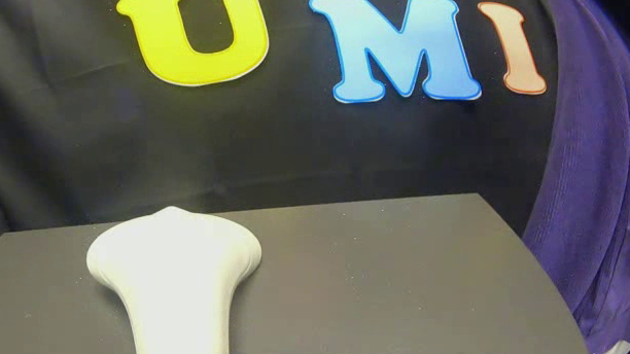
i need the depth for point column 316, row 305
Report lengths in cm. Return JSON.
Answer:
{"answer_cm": 20.9}
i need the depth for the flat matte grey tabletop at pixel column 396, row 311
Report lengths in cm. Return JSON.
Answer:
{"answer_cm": 20.0}
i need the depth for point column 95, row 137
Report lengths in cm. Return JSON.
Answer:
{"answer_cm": 61.3}
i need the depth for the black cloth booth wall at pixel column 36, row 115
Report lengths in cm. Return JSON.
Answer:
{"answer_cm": 53.9}
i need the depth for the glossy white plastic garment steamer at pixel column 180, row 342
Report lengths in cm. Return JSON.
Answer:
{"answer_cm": 13.0}
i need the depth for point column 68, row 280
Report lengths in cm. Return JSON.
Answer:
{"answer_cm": 21.6}
